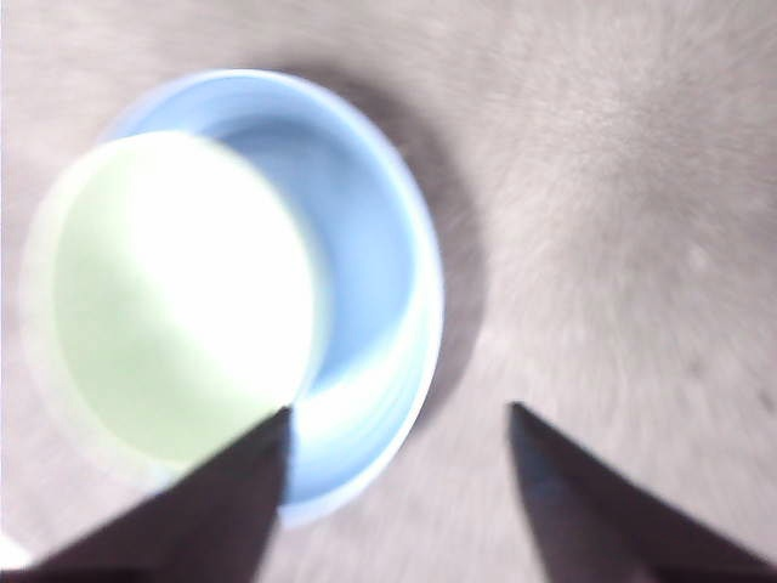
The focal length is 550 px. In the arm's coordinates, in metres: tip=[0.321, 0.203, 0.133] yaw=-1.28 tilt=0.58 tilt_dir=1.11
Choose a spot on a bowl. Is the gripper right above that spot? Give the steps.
Bowl: pixel (170, 298)
Going straight down, the gripper lands at: (511, 370)
Gap right in the image ≈ -0.153 m
Gap up in the image ≈ 0.027 m
Image right, in the arm's axes = (cos(yaw), sin(yaw)) = (cos(-1.28), sin(-1.28)) = (0.287, -0.958)
Image up, in the arm's axes = (-sin(yaw), cos(yaw)) = (0.958, 0.287)
Move = gap right × image right + gap up × image up = -0.153 × (0.287, -0.958) + 0.027 × (0.958, 0.287) = (-0.018, 0.154) m
New position = tip + move = (0.321, 0.203) + (-0.018, 0.154) = (0.303, 0.357) m
Length of the move = √((-0.018)² + 0.154²) = 0.155 m
Lined up (within 0.02 m)? 0.155 ≥ 0.02, so no
